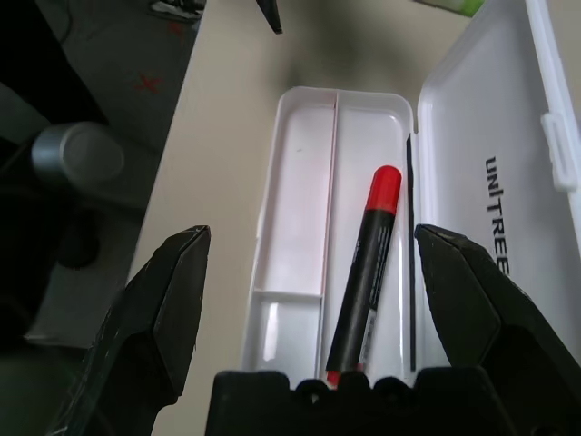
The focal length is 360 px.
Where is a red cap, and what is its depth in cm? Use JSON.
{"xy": [384, 193], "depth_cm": 20.1}
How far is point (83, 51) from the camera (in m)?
1.30
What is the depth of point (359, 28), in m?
0.27
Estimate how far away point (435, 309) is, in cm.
10.5
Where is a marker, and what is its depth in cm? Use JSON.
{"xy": [351, 340], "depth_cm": 17.3}
